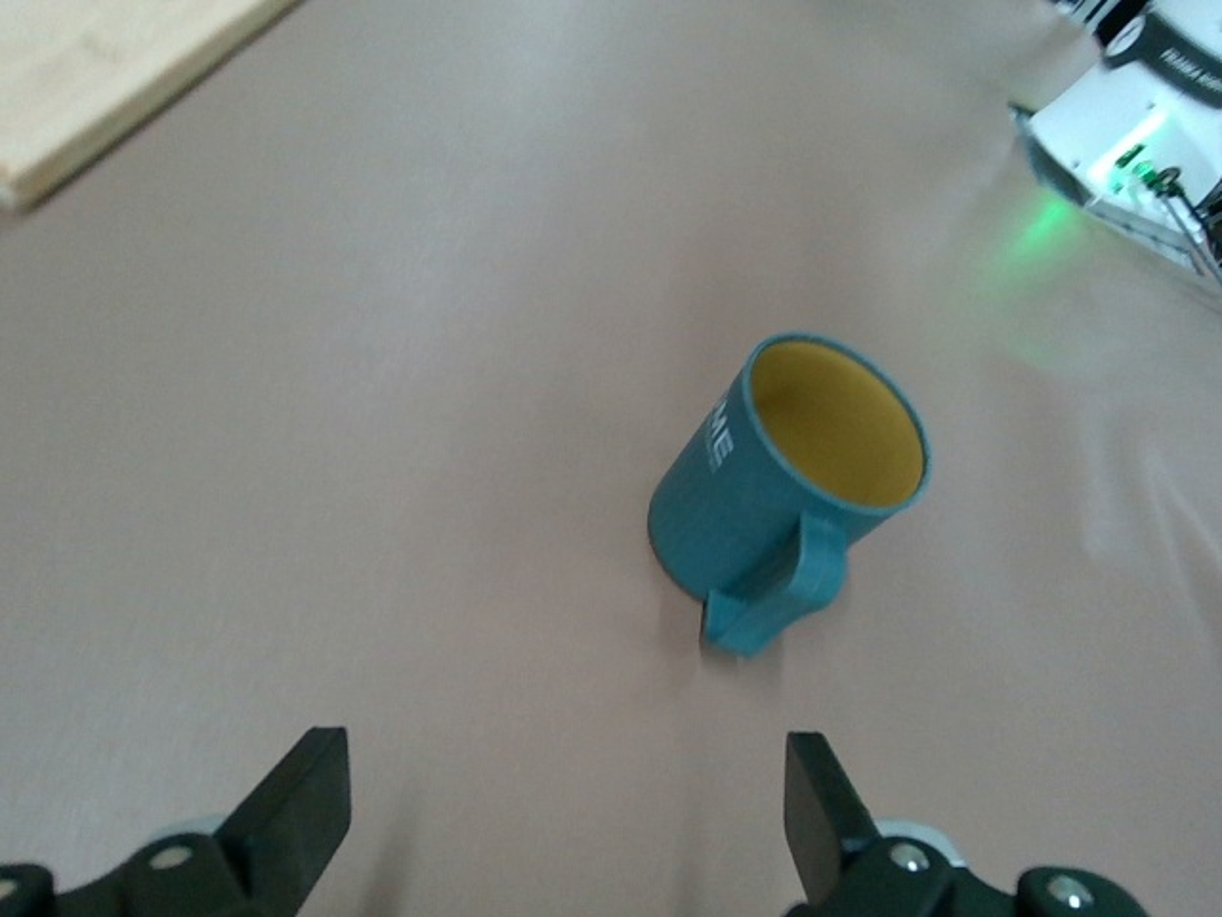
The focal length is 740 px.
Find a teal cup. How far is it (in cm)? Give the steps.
Position in the image: (745, 553)
Edges: (693, 594), (879, 371)
Apparent size = √((879 − 693)² + (594 − 371)²) = 290 px
Real size ≈ 11.6 cm
Depth = focal length × real size / apparent size = 740 × 11.6 / 290 = 29.6 cm
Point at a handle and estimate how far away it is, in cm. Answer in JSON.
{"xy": [799, 581], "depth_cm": 24.1}
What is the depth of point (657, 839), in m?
0.253
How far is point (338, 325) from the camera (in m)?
0.323
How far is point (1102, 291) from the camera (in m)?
0.659
